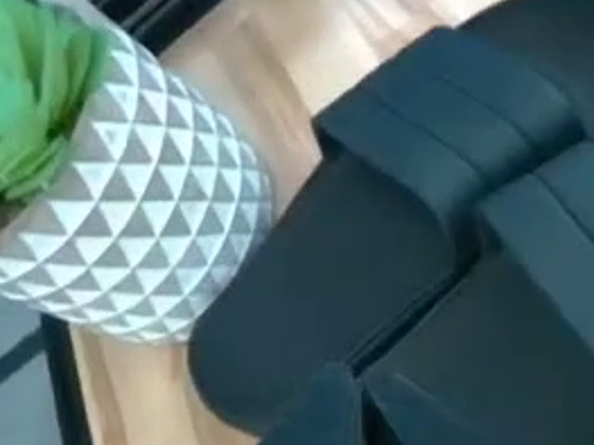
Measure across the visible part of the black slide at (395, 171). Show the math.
Physical size ≈ 8.4 cm
Endpoints: (333, 104), (474, 256)
Size in the image = √((474 − 333)² + (256 − 104)²) = 207 px
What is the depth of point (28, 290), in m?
0.311
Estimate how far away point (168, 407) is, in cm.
37.6
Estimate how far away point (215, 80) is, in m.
0.448
